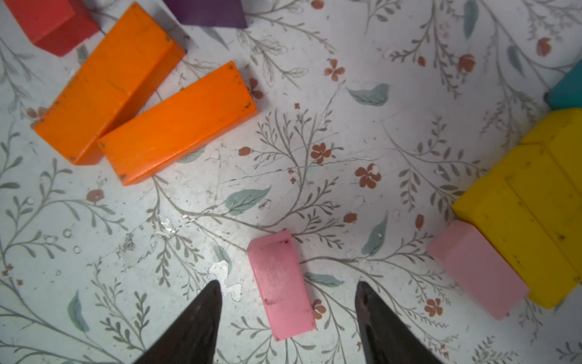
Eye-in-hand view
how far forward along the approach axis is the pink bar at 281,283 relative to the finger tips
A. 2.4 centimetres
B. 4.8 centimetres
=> A. 2.4 centimetres
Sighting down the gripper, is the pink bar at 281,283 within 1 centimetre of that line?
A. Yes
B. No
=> B. No
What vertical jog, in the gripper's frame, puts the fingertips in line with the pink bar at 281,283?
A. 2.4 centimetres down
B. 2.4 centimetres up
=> A. 2.4 centimetres down
